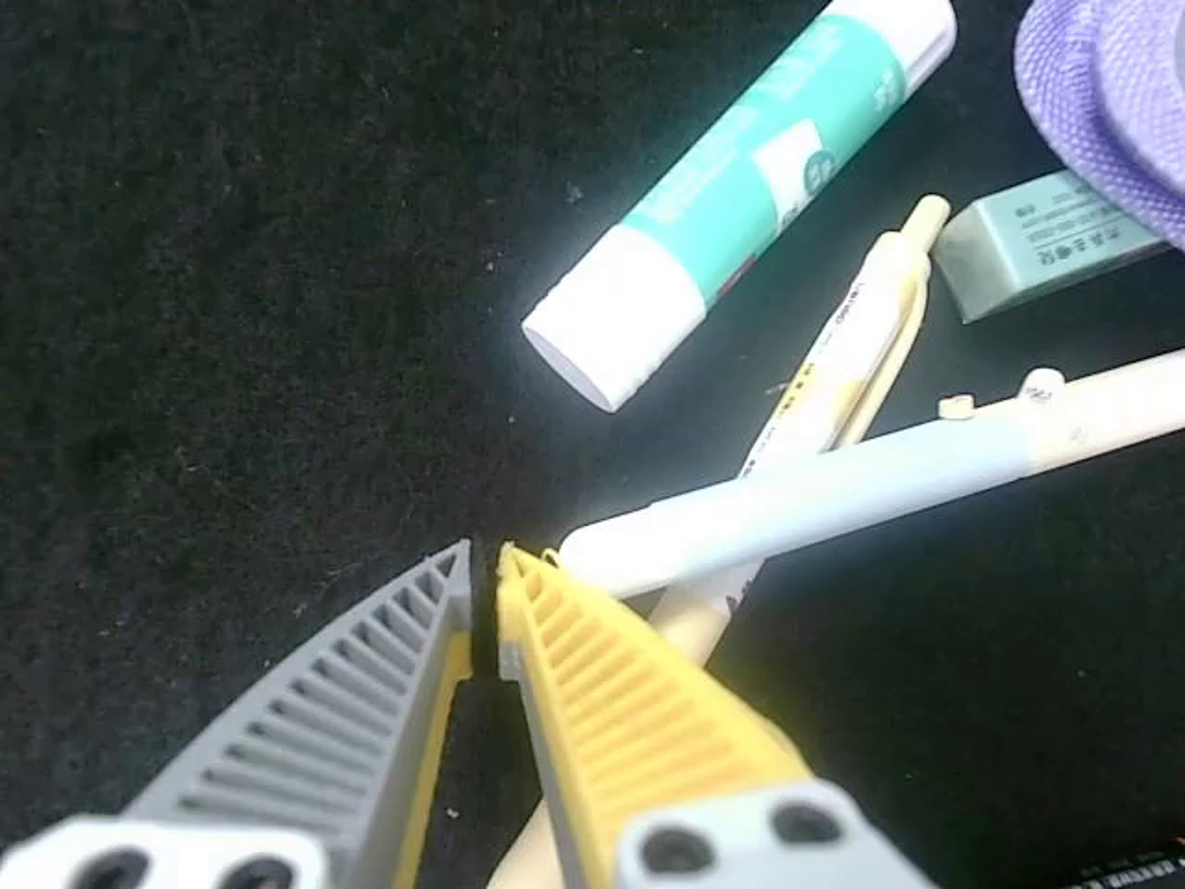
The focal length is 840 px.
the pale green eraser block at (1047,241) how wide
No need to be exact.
About 0.02 m across.
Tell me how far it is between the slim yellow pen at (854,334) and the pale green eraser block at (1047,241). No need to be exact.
Estimated: 0.03 m.
